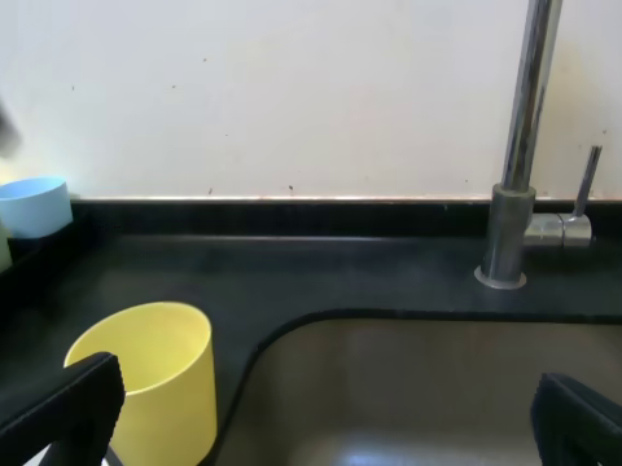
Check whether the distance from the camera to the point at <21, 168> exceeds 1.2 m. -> No
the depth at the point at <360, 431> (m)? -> 0.365
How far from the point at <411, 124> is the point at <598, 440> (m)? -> 0.381
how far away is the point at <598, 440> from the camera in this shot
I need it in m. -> 0.072
